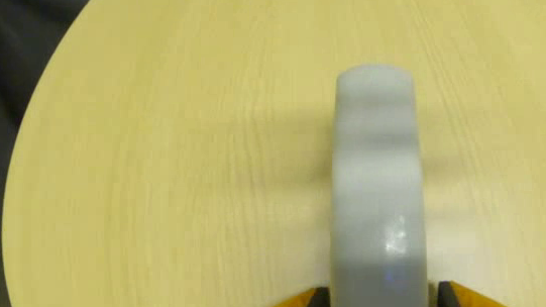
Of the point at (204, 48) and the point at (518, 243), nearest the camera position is the point at (518, 243).
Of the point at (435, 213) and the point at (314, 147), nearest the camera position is the point at (435, 213).
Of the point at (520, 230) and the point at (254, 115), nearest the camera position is the point at (520, 230).
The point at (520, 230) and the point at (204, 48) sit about 25.9 centimetres from each other.
